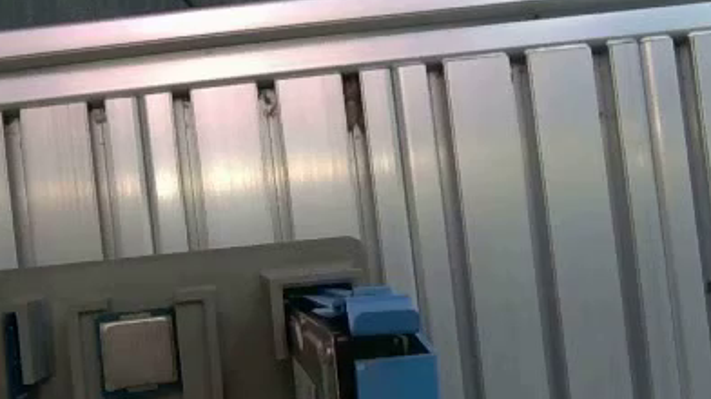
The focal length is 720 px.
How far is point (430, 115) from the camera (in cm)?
33.8
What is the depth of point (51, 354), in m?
0.319
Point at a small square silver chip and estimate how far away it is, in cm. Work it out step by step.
Pixel: (136, 350)
Edge pixels: (100, 355), (176, 350)
Apparent span = sqrt((176 - 100)^2 + (355 - 350)^2) = 76 px
Real span ≈ 3.3 cm
Depth = focal length * real span / apparent span = 720 * 3.3 / 76 = 31.3 cm
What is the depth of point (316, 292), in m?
0.294
